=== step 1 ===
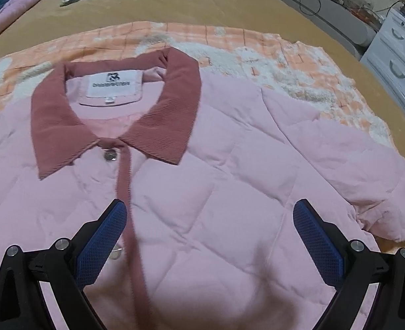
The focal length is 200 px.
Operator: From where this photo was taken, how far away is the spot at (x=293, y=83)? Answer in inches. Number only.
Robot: 12.9
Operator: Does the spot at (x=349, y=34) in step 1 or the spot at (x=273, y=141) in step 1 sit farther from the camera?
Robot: spot at (x=349, y=34) in step 1
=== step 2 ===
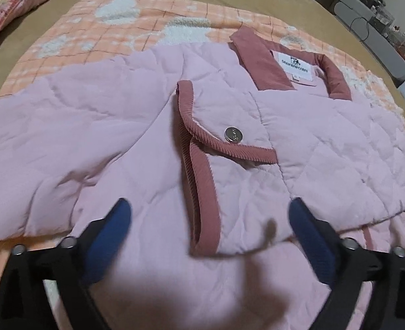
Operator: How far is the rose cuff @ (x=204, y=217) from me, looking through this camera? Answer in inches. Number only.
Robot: 4.7
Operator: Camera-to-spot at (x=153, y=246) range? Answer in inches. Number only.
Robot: 4.9
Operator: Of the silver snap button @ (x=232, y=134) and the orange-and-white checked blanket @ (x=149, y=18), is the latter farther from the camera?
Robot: yes
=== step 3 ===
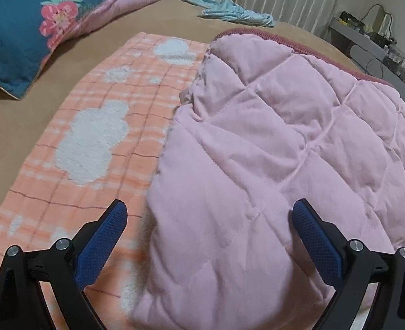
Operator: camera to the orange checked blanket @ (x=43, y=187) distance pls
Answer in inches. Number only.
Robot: 6.9
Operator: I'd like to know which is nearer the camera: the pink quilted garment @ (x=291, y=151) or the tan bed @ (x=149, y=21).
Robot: pink quilted garment
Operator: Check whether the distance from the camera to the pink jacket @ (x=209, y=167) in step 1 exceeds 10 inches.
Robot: no
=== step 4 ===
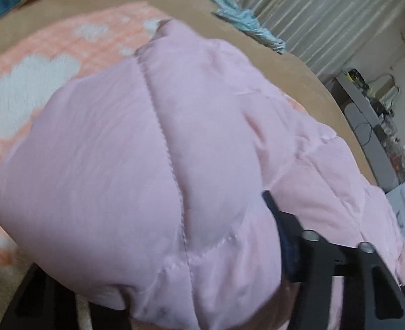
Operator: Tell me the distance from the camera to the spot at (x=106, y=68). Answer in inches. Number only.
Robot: 8.5
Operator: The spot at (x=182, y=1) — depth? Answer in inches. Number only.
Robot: 23.0
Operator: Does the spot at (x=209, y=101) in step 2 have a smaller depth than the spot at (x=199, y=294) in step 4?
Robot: no
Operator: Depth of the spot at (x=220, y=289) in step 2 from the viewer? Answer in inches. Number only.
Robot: 4.8
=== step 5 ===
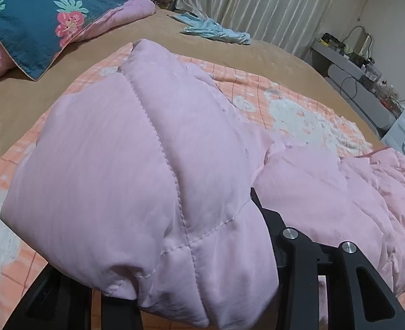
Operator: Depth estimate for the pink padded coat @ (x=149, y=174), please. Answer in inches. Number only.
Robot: 2.2
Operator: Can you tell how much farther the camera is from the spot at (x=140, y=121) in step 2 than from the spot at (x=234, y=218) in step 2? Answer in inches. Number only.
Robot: 1.6
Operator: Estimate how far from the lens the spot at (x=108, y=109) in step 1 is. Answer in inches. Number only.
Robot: 8.9
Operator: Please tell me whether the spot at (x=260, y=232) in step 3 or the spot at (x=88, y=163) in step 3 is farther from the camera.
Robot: spot at (x=88, y=163) in step 3
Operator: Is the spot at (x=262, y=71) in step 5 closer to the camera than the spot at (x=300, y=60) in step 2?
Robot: no
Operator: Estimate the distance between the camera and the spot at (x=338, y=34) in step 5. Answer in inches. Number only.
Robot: 82.4
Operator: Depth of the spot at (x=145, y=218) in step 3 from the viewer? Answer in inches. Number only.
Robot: 7.1
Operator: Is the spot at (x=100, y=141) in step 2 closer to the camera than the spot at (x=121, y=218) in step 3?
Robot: no
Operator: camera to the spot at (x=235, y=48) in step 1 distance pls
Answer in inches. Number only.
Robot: 13.9
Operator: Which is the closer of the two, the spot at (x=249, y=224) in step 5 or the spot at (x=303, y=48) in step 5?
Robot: spot at (x=249, y=224) in step 5
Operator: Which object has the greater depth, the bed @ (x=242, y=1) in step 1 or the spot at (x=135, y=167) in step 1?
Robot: bed @ (x=242, y=1) in step 1
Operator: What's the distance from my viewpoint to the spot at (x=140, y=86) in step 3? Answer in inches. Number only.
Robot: 12.3
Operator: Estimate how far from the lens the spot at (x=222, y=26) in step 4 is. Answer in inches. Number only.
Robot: 24.3
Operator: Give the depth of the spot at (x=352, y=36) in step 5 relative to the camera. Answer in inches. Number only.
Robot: 75.5
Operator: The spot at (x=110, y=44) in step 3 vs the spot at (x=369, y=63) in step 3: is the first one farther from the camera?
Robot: no
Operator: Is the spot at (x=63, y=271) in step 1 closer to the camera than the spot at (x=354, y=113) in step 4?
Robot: yes
